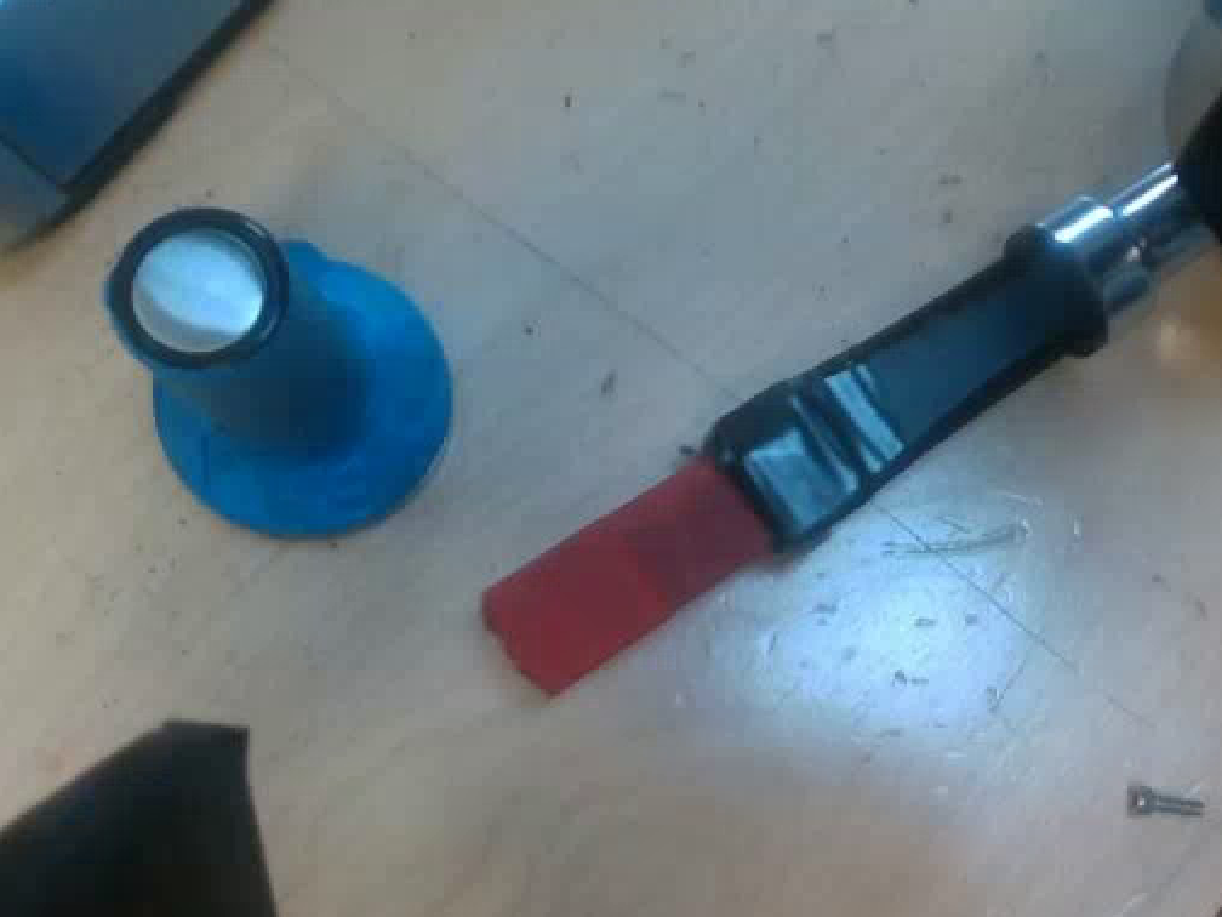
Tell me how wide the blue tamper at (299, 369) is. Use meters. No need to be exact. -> 0.05 meters
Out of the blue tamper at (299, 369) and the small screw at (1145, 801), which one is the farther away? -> The small screw
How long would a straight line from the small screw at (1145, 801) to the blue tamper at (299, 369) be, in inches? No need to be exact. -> 6 inches
